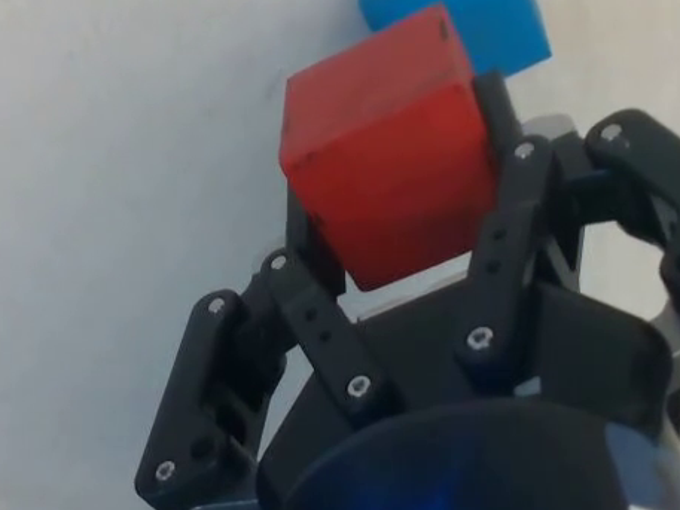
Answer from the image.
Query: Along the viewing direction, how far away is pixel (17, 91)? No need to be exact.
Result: Around 38 cm.
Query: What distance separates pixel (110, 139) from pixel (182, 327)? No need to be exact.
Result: Roughly 11 cm in a straight line.
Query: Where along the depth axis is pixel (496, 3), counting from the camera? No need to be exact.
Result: About 30 cm from the camera.
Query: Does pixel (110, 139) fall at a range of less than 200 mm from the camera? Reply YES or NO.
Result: NO
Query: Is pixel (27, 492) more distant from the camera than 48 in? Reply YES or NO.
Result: NO
